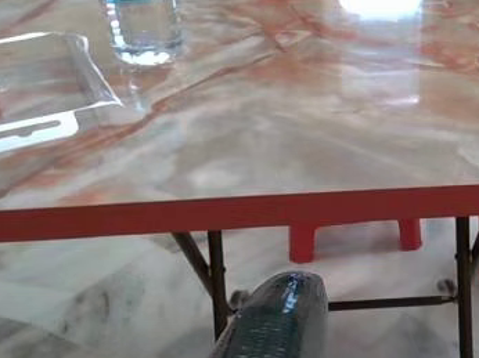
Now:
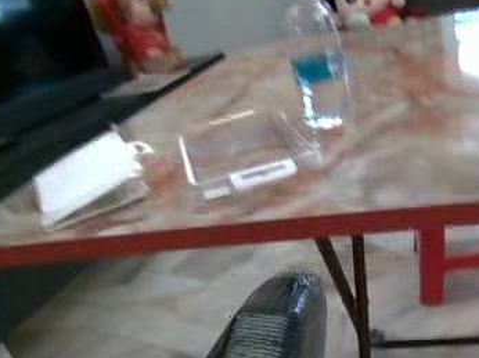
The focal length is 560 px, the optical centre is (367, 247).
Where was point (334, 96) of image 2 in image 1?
[154, 22]
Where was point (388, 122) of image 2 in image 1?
[231, 63]
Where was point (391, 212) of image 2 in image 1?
[214, 202]
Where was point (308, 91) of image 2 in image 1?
[115, 13]
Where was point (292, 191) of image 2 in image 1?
[77, 160]
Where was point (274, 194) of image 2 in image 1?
[49, 163]
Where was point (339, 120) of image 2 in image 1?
[165, 56]
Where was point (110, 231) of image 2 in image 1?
out of view
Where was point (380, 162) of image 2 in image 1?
[211, 121]
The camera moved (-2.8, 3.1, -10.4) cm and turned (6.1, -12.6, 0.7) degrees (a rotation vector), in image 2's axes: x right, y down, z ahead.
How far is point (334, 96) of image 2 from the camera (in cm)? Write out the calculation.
In image 1: (154, 22)
Lens distortion: small
With the camera's turn undone = (154, 22) rotated by (-6.1, 12.6, -0.7) degrees = (289, 101)
Parallax in x = 289 - 334 = -45 px
Pixels from centre = 289 - 367 = -78 px
Depth = (focal length × move right - pixels from centre × move ahead) / parallax = (560 × (-2.8) - (-78) × (-10.4)) / (-45) = (-1568 - 811.2) / (-45) = -2379.2 / (-45) = 52.9 cm
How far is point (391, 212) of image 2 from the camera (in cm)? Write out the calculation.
In image 1: (214, 202)
Lens distortion: small
With the camera's turn undone = (214, 202) rotated by (-6.1, 12.6, -0.7) degrees = (341, 264)
Parallax in y = 264 - 212 = 52 px
Pixels from centre = 264 - 247 = 17 px
Depth = (focal length × move down - pixels from centre × move ahead) / parallax = (560 × 3.1 - 17 × (-10.4)) / 52 = (1736 - (-176.8)) / 52 = 1912.8 / 52 = 36.8 cm
